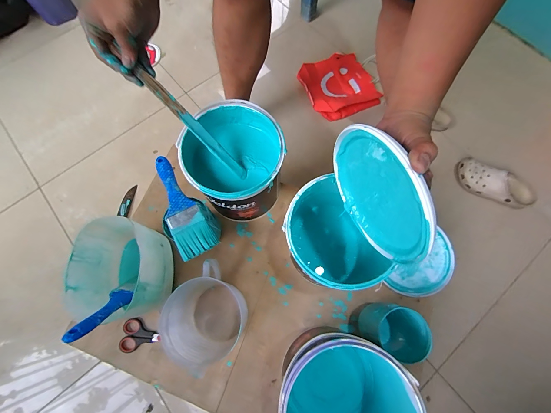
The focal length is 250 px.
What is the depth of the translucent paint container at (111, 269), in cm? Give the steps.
Edges: (65, 270), (174, 270)
Actual size parallel to the image plane ≈ 20.5 cm
Apparent size = 174 − 65 = 109 px
Distance from the camera = focal length × actual size ÷ apparent size = 250 × 20.5 ÷ 109 = 47.0 cm
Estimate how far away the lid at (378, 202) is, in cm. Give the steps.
Edges: (342, 130), (427, 256)
Actual size parallel to the image plane ≈ 18.6 cm
Apparent size = √((427 − 342)² + (256 − 130)²) = 152 px
Distance from the camera = focal length × actual size ÷ apparent size = 250 × 18.6 ÷ 152 = 30.6 cm
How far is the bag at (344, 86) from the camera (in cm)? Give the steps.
Edges: (325, 59), (354, 114)
Actual size parallel to the image plane ≈ 23.7 cm
Apparent size = √((354 − 325)² + (114 − 59)²) = 62 px
Distance from the camera = focal length × actual size ÷ apparent size = 250 × 23.7 ÷ 62 = 95.6 cm
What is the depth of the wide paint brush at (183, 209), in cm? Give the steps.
Edges: (156, 158), (214, 247)
Actual size parallel to the image plane ≈ 19.2 cm
Apparent size = √((214 − 156)² + (247 − 158)²) = 106 px
Distance from the camera = focal length × actual size ÷ apparent size = 250 × 19.2 ÷ 106 = 45.3 cm
